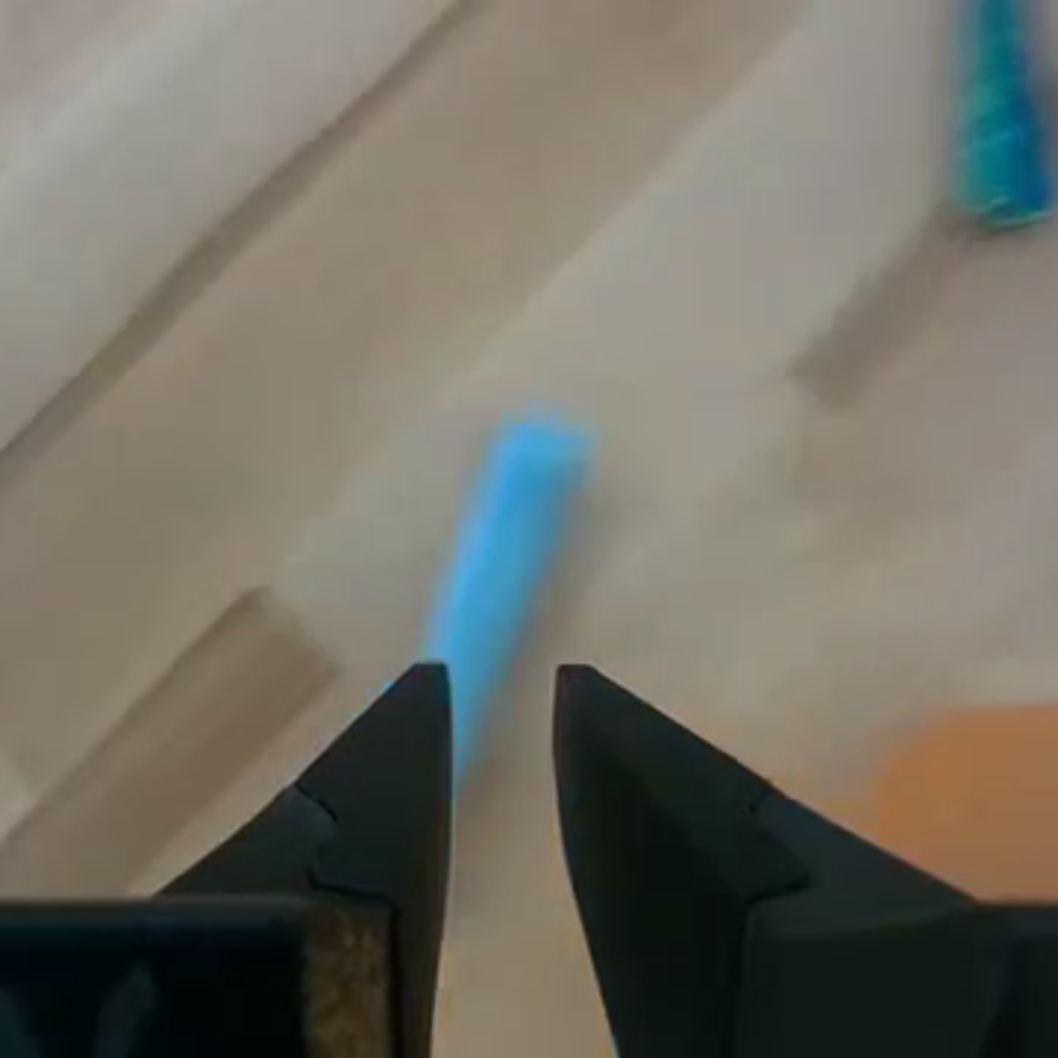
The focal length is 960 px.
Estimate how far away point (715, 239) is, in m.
0.181
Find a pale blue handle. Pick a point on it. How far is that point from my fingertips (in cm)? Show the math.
Where the fingertips would meet: pixel (505, 704), depth ≈ 11.0 cm
Pale blue handle: pixel (515, 518), depth ≈ 16.6 cm
Ahead = object depth − fingertip depth = 16.6 − 11.0 = 5.6 cm
Right of the fingertips ≈ 0.7 cm
Down from the fingertips ≈ -2.2 cm
Distance = √(ahead² + right² + down²) = √(5.6² + 0.7² + (-2.2)²) = 6.1 cm
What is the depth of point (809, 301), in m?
0.181
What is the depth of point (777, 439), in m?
0.178
